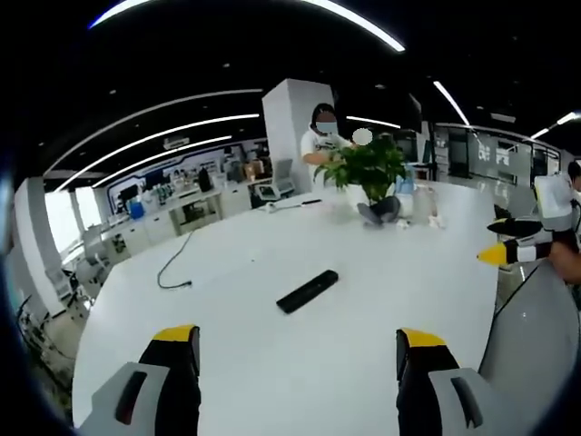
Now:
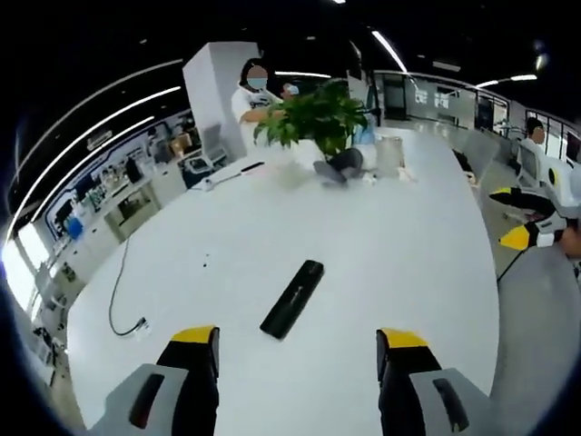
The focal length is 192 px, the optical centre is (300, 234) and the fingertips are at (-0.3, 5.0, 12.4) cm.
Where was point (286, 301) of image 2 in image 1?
[303, 290]
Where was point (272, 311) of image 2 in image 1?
[291, 294]
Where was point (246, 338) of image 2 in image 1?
[262, 310]
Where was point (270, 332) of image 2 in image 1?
[283, 308]
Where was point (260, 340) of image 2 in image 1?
[273, 312]
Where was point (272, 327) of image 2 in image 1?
[286, 304]
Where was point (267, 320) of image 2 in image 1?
[284, 299]
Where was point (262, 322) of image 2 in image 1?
[280, 299]
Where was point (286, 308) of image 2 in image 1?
[301, 295]
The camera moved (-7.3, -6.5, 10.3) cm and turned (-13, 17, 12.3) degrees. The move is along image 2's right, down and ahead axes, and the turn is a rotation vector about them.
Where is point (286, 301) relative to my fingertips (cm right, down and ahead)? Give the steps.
Match in image 1: (303, 290)
Lens distortion: small
Corrected for the turn = (303, 290) rotated by (13, -17, -12.3) degrees = (253, 250)
Disparity in y = 250 - 301 = -51 px
Pixels from centre = 250 - 234 = 16 px
Depth = (focal length * move down - pixels from centre * move ahead) / disparity = (192 * (-6.5) - 16 * 10.3) / (-51) = (-1248 - 164.8) / (-51) = -1412.8 / (-51) = 27.7 cm
Right of the camera ≈ -2.2 cm
Down from the camera ≈ 10.1 cm
Offset = (right, down, depth) - fingertips = (-2.2, 10.1, 27.7) - (-0.3, 5.0, 12.4) = (-1.9, 5.1, 15.3) cm
Would the fingertips close on that exact spot? no
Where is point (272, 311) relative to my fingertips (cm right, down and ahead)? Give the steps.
Match in image 1: (291, 294)
Lens distortion: small
Corrected for the turn = (291, 294) rotated by (13, -17, -12.3) degrees = (242, 257)
Disparity in y = 257 - 311 = -54 px
Pixels from centre = 257 - 234 = 23 px
Depth = (focal length * move down - pixels from centre * move ahead) / disparity = (192 * (-6.5) - 23 * 10.3) / (-54) = (-1248 - 236.9) / (-54) = -1484.9 / (-54) = 27.5 cm
Right of the camera ≈ -4.3 cm
Down from the camera ≈ 11.8 cm
Offset = (right, down, depth) - fingertips = (-4.3, 11.8, 27.5) - (-0.3, 5.0, 12.4) = (-4.0, 6.8, 15.1) cm
Would the fingertips close on that exact spot? no
